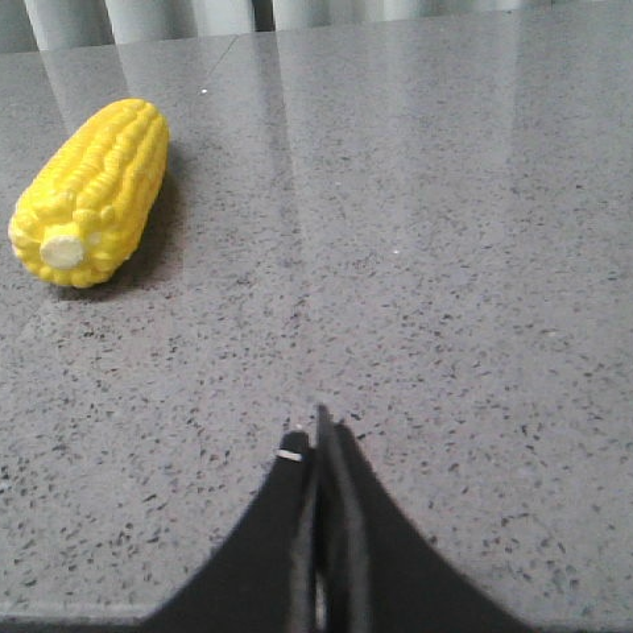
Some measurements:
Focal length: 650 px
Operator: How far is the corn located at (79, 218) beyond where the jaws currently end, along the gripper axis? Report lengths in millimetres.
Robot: 147 mm.
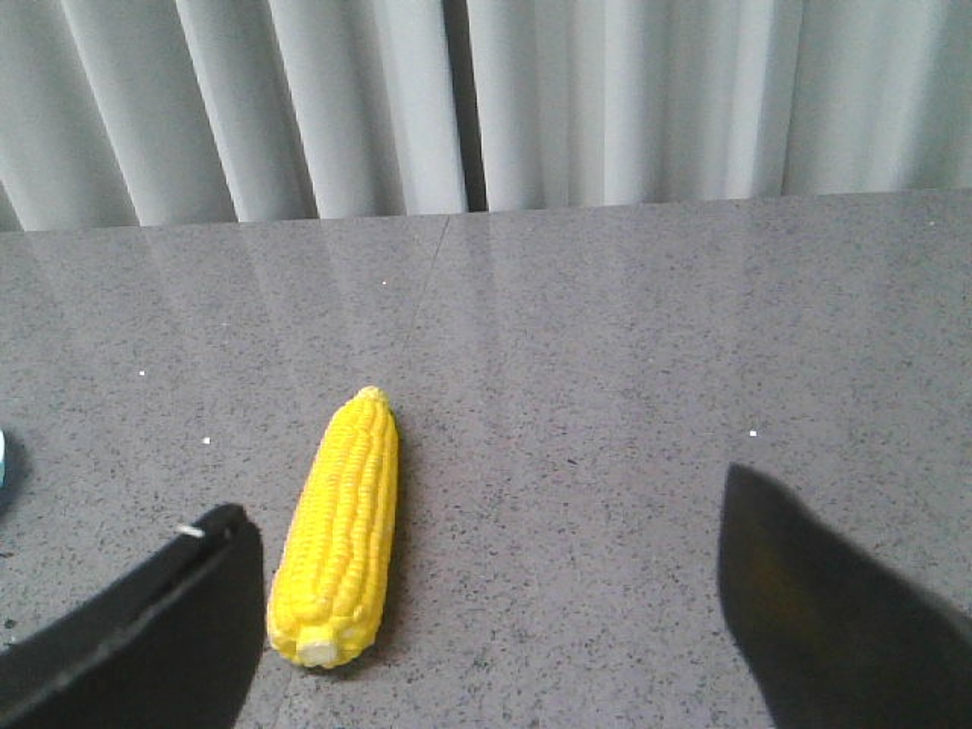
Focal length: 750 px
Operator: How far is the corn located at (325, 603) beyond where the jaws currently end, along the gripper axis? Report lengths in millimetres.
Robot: 156 mm.
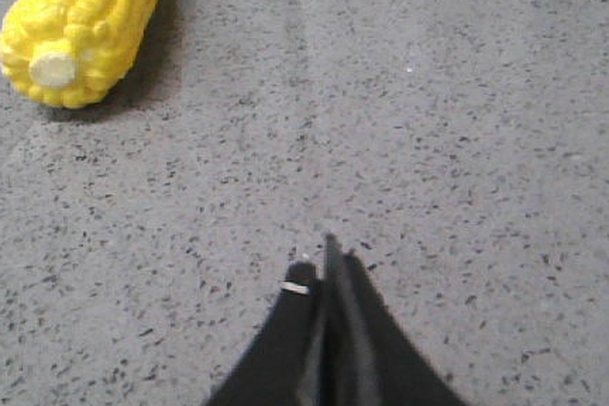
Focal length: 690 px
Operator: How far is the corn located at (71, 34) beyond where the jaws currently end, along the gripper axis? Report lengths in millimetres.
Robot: 148 mm.
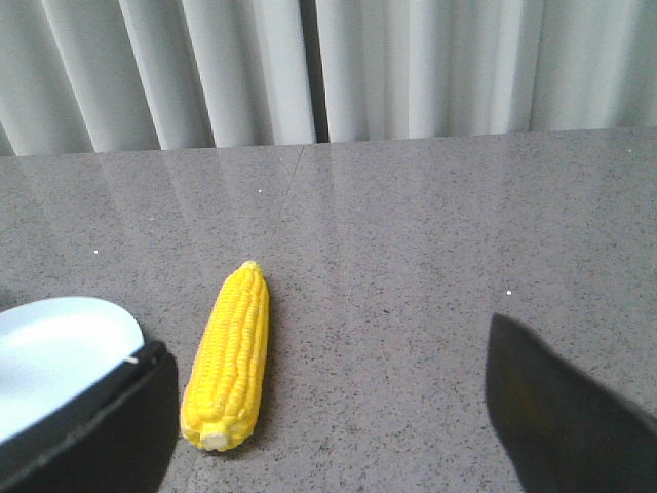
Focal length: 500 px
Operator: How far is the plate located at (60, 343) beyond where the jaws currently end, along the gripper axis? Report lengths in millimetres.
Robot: 273 mm.
